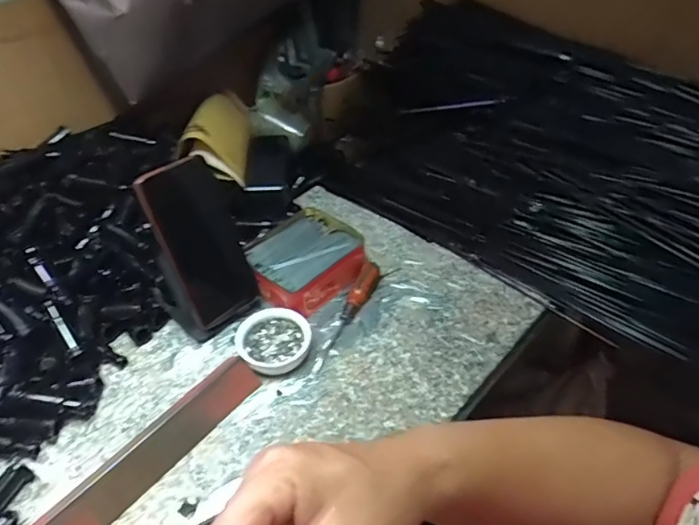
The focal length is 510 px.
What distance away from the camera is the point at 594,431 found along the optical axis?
0.330m

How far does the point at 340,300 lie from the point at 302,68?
0.426 meters

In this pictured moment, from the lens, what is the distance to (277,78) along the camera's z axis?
81.9cm

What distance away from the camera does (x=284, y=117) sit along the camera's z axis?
831 millimetres

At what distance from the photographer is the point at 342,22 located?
2.996 feet

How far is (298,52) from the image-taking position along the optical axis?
0.813 metres

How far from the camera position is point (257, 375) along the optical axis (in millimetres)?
502

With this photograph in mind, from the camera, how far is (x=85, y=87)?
660mm

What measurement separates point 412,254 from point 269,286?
19.0 cm

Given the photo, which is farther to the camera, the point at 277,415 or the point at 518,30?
the point at 518,30

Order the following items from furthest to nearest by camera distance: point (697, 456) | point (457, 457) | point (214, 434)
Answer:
point (214, 434)
point (697, 456)
point (457, 457)

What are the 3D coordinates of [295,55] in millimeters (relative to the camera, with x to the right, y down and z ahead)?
(-87, -328, 813)

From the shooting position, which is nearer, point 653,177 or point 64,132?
point 653,177

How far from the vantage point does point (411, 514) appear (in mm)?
247

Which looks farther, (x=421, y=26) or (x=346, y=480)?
(x=421, y=26)

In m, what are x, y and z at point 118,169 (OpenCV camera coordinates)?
(-0.307, -0.123, 0.658)

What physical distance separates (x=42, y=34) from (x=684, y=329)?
0.797 meters

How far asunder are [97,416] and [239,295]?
0.329 m

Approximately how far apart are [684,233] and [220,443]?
0.498 meters

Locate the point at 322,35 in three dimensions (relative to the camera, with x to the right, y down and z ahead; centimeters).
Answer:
(-5.0, -40.7, 92.1)

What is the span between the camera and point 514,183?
0.662 metres

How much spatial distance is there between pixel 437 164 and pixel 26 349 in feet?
1.779

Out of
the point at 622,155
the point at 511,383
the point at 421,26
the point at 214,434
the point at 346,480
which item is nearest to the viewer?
the point at 346,480
